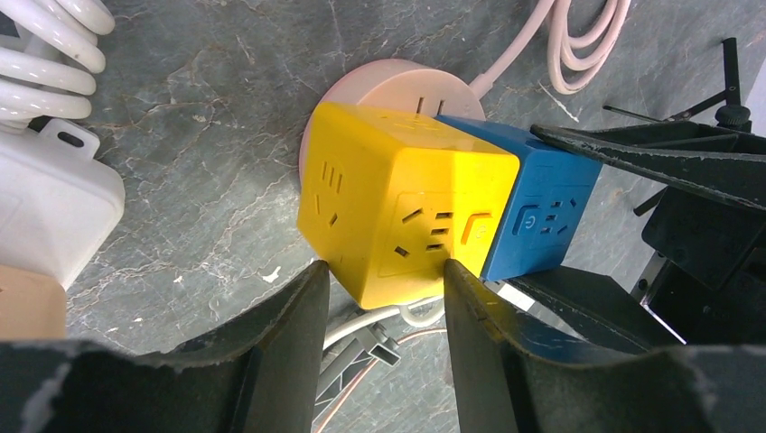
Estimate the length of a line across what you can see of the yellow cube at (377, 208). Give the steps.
Physical size ≈ 7.7 cm
Edges: (301, 197), (496, 227)
Size in the image = √((496 - 301)² + (227 - 197)²) = 197 px
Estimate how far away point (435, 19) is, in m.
0.20
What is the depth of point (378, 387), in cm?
31.8
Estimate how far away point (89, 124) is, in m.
0.14
